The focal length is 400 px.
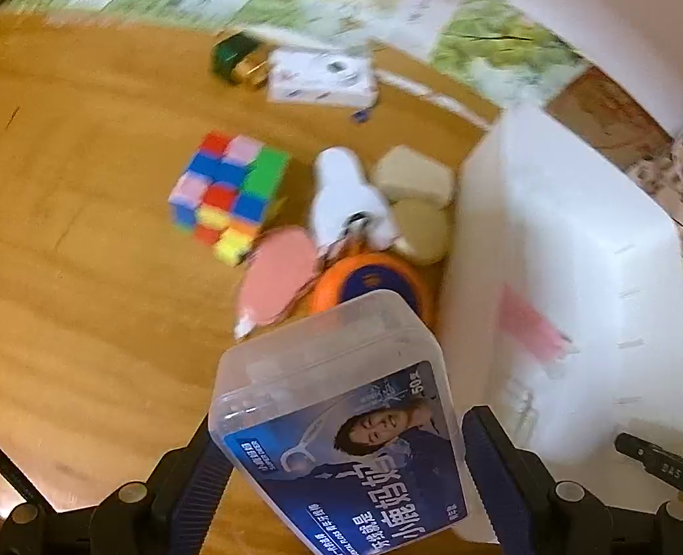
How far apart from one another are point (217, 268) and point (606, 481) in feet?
1.29

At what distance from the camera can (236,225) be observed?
221 mm

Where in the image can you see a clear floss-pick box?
(339,428)

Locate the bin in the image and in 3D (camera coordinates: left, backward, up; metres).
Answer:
[562,237], at (-0.223, -0.362, 0.044)

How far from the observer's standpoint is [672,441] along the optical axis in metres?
0.24

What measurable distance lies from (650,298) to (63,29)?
67.7 centimetres

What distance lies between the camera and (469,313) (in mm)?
241

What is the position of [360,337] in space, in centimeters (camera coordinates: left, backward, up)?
(-0.5, -9.7, -1.5)

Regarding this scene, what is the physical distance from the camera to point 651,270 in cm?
33.3

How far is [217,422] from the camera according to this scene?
0.09 metres

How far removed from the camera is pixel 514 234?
340 mm

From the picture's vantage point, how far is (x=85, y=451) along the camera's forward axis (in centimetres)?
19.5

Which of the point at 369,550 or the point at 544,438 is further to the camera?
the point at 544,438

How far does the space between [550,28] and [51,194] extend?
19.14 inches

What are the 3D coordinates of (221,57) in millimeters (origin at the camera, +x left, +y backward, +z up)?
(97, -281, 180)

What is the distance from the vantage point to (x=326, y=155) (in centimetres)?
29.2

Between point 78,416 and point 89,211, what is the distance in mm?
141

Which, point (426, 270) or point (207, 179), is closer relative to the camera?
point (207, 179)

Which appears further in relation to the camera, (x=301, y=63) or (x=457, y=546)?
(x=301, y=63)
